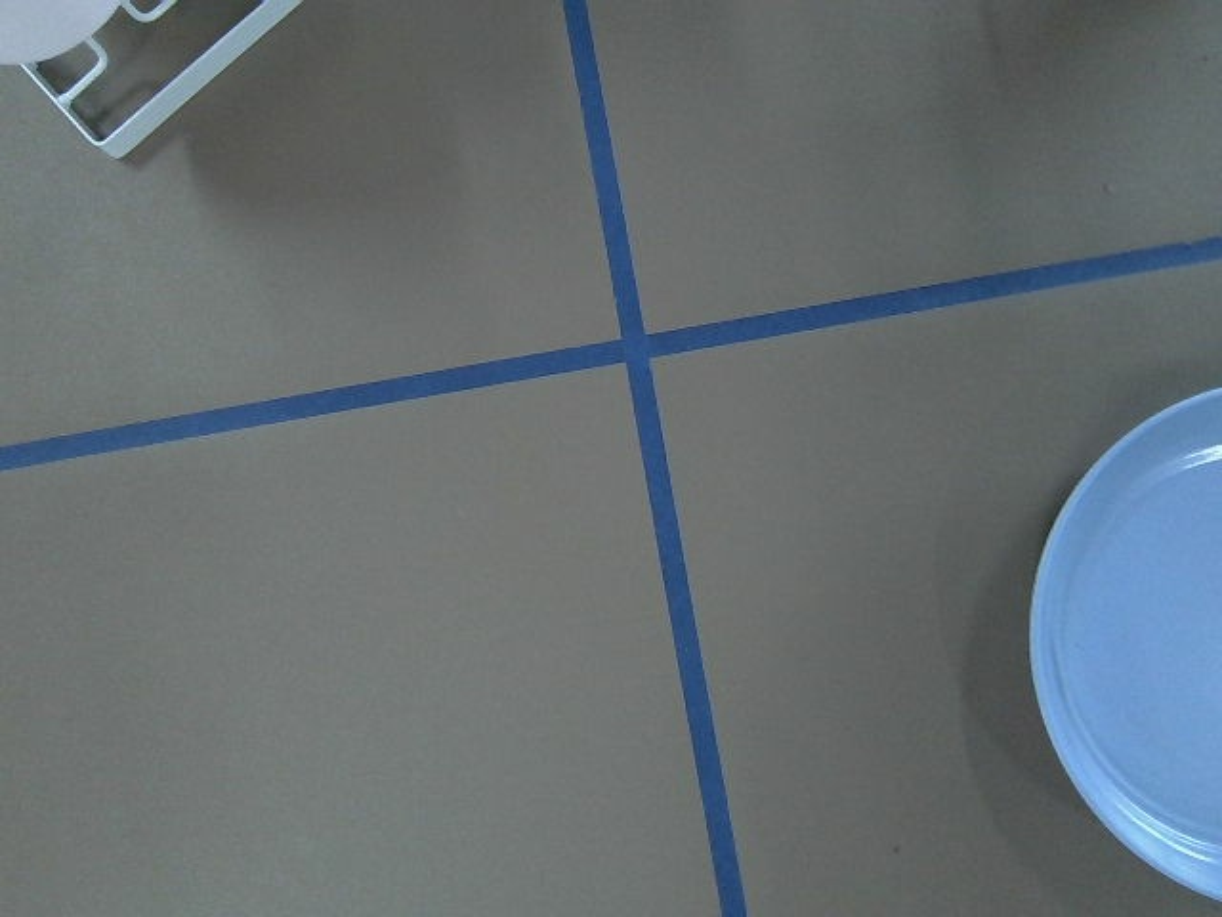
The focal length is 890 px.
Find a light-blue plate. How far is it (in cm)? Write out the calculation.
Location: (1127, 606)
Edge pixels: (1126, 436), (1126, 845)
Size in the image = 845 - 436 = 409 px
True size ≈ 15.8 cm
Distance from the camera = focal length × true size / size in the image = 890 × 15.8 / 409 = 34.4 cm
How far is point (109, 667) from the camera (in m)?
0.365
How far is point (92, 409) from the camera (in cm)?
37.1
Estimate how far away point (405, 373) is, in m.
0.370
